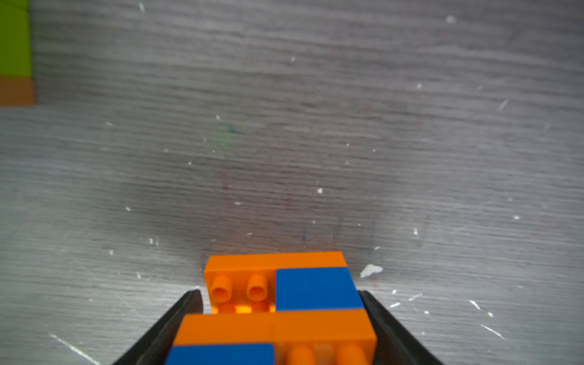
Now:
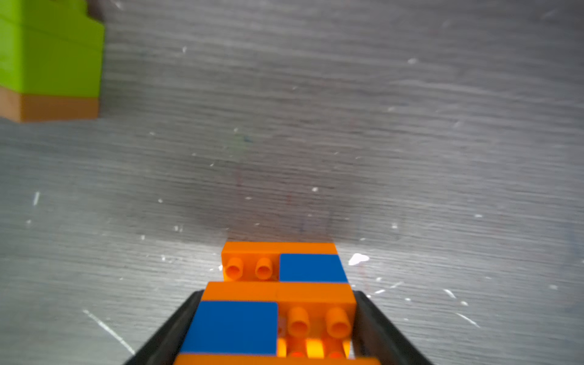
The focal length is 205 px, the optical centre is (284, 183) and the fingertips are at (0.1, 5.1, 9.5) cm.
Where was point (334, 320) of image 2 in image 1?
[349, 363]
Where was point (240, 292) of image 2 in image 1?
[225, 331]
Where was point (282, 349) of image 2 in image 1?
out of view
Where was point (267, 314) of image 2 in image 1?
[260, 361]
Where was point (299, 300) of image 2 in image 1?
[302, 339]
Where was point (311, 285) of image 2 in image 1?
[316, 314]
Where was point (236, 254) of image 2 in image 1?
[223, 272]
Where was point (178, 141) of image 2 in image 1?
[144, 134]
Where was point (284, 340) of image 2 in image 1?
out of view
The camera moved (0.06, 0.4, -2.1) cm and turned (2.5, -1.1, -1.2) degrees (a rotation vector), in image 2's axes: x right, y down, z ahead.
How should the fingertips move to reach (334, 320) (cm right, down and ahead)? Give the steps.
In image 1: (349, 363)
Lens distortion: small
With the camera's turn undone = (349, 363) rotated by (-2.5, 1.1, 1.2) degrees = (352, 382)
Shift in y = 382 − 320 = 62 px
Pixels from centre = 382 − 183 = 199 px
Depth = (focal length × move down − pixels from centre × move ahead) / shift = (205 × 0.4 − 199 × (-2.1)) / 62 = (82 − (-417.9)) / 62 = 499.9 / 62 = 8.1 cm
Right of the camera ≈ 2.0 cm
Down from the camera ≈ 5.0 cm
From the fingertips = (right, down, depth) − fingertips = (2.0, 5.0, 8.1) − (0.1, 5.1, 9.5) = (1.9, -0.1, -1.4) cm
Between the fingers? yes
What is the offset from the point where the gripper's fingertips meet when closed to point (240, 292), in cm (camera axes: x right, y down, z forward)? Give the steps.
In image 1: (225, 331)
Lens distortion: small
With the camera's turn undone = (225, 331) rotated by (-2.5, 1.1, 1.2) degrees = (224, 343)
Shift in y = 343 − 292 = 51 px
Pixels from centre = 343 − 183 = 160 px
Depth = (focal length × move down − pixels from centre × move ahead) / shift = (205 × 0.4 − 160 × (-2.1)) / 51 = (82 − (-336)) / 51 = 418 / 51 = 8.2 cm
Right of the camera ≈ -1.7 cm
Down from the camera ≈ 4.1 cm
From the fingertips = (right, down, depth) − fingertips = (-1.7, 4.1, 8.2) − (0.1, 5.1, 9.5) = (-1.8, -1.0, -1.3) cm
Between the fingers? maybe
